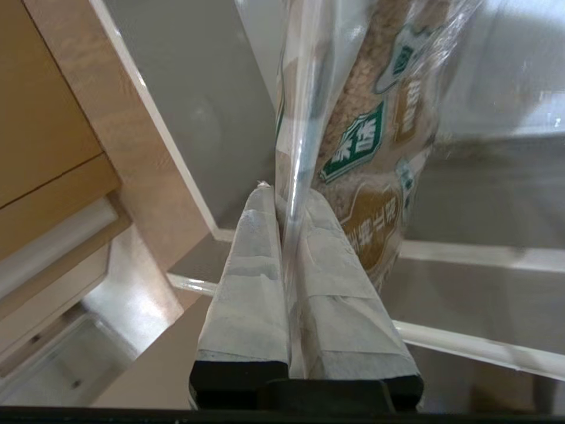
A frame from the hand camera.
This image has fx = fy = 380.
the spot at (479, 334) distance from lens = 21.3 centimetres
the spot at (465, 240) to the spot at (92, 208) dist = 169.9 centimetres
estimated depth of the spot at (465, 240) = 25.7 centimetres
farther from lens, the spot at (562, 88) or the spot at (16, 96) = The spot at (16, 96)
